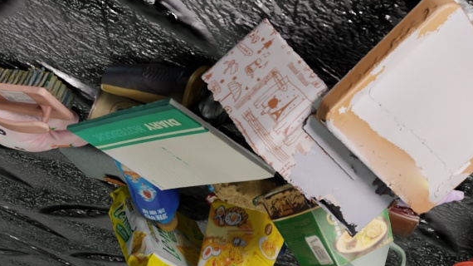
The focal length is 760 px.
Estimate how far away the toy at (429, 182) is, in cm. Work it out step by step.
Edges: (386, 171), (472, 171)
Physical span ≈ 9.3 cm
Span in pixels = 472 − 386 = 86 px
Depth = focal length × physical span / span in pixels = 760 × 9.3 / 86 = 82.2 cm
